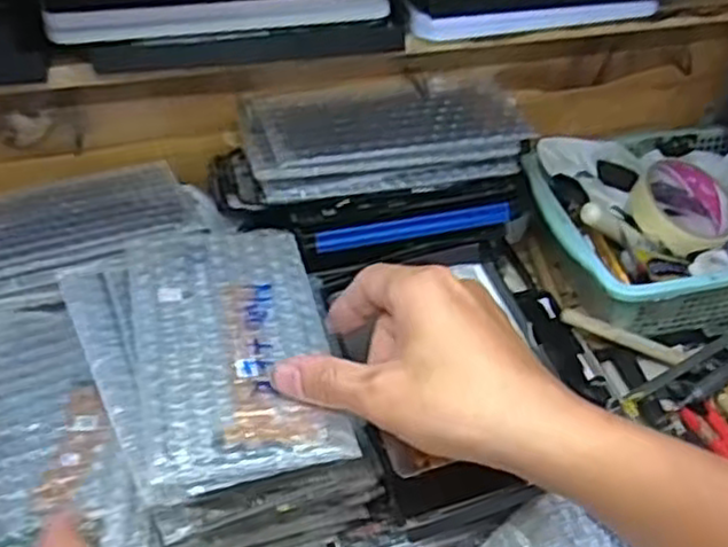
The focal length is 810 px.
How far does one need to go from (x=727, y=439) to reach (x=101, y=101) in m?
0.45

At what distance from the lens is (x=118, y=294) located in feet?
1.51

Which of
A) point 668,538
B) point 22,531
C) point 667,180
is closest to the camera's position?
point 668,538

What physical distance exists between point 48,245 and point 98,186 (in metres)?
0.06

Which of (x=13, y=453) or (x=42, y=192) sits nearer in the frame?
(x=13, y=453)

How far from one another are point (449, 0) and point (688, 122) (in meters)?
0.30

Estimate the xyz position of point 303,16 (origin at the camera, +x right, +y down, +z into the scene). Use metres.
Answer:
(-0.029, -0.142, 0.495)

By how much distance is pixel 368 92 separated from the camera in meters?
0.58

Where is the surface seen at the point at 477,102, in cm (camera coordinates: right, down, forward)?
(8.3, -11.7, 57.9)

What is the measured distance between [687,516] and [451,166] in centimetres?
30.9

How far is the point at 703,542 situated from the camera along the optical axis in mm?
297

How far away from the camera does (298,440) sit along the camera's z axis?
15.01 inches

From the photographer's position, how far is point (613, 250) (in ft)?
1.87

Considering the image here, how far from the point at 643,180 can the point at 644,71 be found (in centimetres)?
9.0

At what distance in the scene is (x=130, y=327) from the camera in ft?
1.44

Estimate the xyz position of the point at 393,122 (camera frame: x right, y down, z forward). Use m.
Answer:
(0.024, -0.095, 0.544)

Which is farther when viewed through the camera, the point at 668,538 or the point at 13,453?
the point at 13,453

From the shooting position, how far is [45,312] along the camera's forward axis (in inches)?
19.21

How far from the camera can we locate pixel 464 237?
0.59 meters

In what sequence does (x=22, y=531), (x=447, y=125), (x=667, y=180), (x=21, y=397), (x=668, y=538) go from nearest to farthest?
(x=668, y=538) → (x=22, y=531) → (x=21, y=397) → (x=447, y=125) → (x=667, y=180)

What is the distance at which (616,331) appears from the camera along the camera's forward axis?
1.814 ft

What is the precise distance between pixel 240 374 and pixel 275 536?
9.1 cm

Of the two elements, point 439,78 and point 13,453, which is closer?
point 13,453
